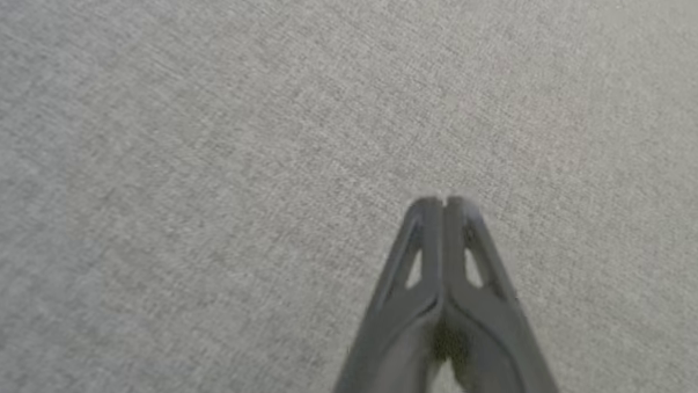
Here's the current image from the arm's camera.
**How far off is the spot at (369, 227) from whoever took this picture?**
approximately 15.1 cm

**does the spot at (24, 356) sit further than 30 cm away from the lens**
nope

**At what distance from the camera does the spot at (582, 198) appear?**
approximately 18.3 cm

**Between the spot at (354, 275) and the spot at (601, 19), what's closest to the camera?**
the spot at (354, 275)

